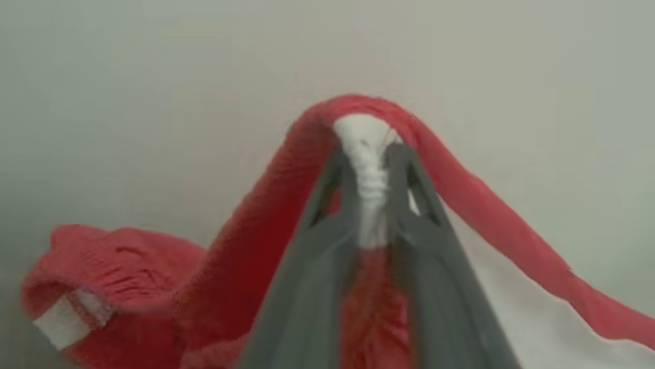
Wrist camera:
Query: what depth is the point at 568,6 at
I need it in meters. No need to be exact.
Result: 0.33
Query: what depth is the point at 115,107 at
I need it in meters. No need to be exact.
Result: 0.30
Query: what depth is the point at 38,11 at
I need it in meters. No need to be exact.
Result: 0.25
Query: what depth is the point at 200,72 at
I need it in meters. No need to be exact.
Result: 0.30
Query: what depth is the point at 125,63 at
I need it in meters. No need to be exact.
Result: 0.28
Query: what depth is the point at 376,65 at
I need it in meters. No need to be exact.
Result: 0.32
